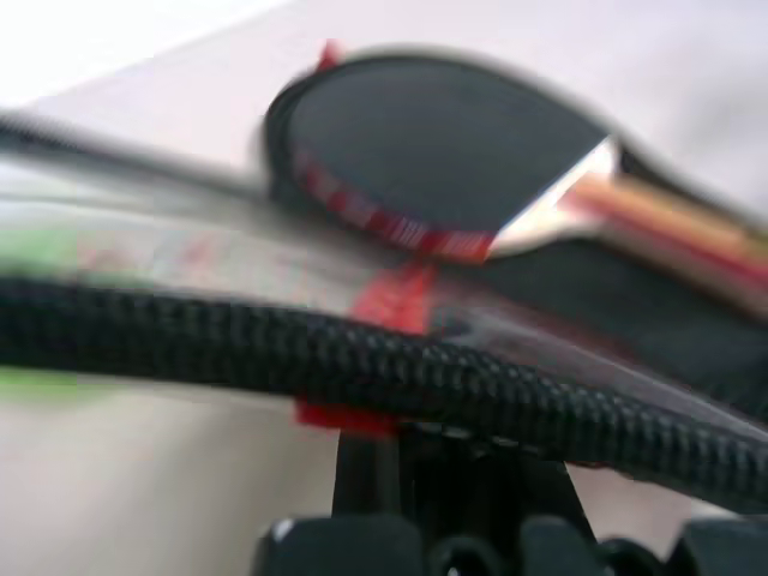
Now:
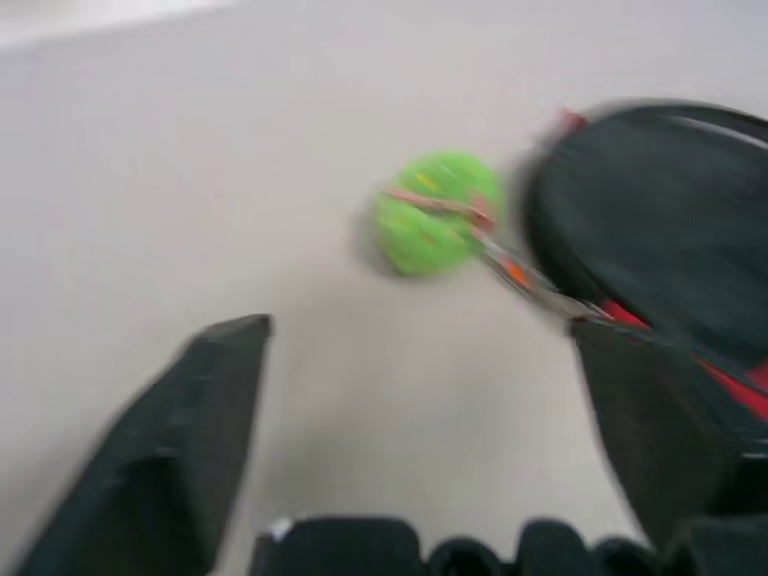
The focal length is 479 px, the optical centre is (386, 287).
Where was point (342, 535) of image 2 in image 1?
on the gripper
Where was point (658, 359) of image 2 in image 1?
on the gripper
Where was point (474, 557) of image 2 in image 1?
on the gripper
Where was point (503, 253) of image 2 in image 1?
out of view
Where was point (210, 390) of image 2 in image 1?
on the gripper
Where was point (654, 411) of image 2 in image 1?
on the gripper
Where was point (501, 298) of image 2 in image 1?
out of view
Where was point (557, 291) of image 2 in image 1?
out of view
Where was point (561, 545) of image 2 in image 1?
on the gripper
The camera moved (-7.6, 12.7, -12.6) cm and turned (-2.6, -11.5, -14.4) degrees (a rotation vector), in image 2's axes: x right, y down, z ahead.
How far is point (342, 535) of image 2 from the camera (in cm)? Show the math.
Match in image 1: it moves with the camera, so can't triangulate
Depth by eye ≈ 5.8 cm
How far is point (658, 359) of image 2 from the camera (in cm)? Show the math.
Match in image 1: it moves with the camera, so can't triangulate
Depth by eye ≈ 7.7 cm
